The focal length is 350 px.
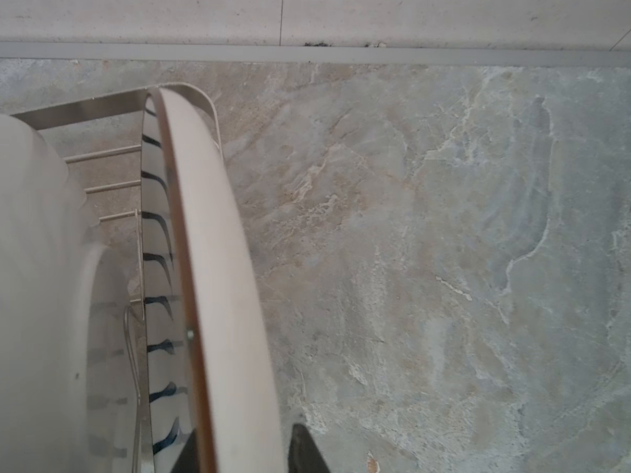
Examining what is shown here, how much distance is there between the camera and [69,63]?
0.296 metres

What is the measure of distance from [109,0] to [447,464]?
1.448ft

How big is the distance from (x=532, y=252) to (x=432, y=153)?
99 mm

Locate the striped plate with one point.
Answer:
(224, 289)

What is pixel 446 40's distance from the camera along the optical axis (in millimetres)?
375

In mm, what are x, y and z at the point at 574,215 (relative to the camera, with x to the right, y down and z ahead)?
(188, -14, 314)

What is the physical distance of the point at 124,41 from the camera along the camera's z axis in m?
0.332

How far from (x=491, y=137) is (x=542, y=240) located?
0.086 m

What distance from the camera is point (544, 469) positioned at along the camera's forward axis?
251mm

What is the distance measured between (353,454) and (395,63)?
30.2cm

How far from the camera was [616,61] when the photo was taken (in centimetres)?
37.6

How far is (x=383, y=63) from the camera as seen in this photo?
341 millimetres

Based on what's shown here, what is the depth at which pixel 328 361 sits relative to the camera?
0.249 meters

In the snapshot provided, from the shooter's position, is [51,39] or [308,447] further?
[51,39]

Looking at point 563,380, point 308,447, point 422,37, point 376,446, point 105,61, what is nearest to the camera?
point 308,447

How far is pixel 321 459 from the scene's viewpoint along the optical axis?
0.081 m

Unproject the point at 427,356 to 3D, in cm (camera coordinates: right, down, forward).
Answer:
(7.3, 7.8, 26.2)

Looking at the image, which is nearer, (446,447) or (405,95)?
(446,447)
